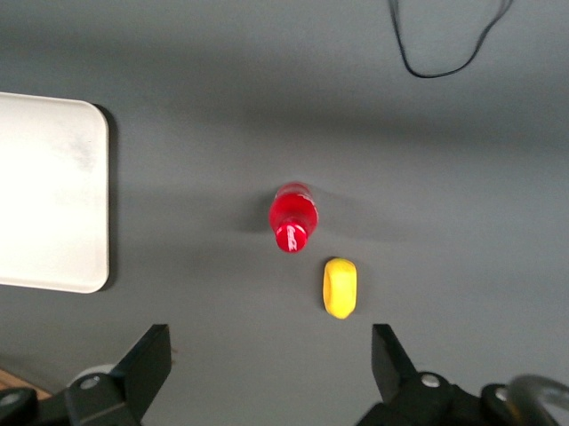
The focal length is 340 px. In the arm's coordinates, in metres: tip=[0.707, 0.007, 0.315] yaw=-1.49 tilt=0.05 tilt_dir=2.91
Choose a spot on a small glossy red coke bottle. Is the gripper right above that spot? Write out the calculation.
Small glossy red coke bottle: pixel (293, 213)
Where the gripper would land: (280, 247)
Gap right in the picture ≈ 0.011 m
Gap up in the picture ≈ 0.024 m
Picture right, in the arm's axes = (cos(yaw), sin(yaw)) = (cos(-1.49), sin(-1.49)) = (0.081, -0.997)
Picture up, in the arm's axes = (-sin(yaw), cos(yaw)) = (0.997, 0.081)
Move = gap right · picture right + gap up · picture up = 0.011 · (0.081, -0.997) + 0.024 · (0.997, 0.081) = (0.025, -0.009) m
New position = tip + move = (0.707, 0.007) + (0.025, -0.009) = (0.732, -0.002) m
Distance to move = √(0.025² + (-0.009)²) = 0.027 m
Lined up (within 0.02 m)? 0.027 ≥ 0.02, so no
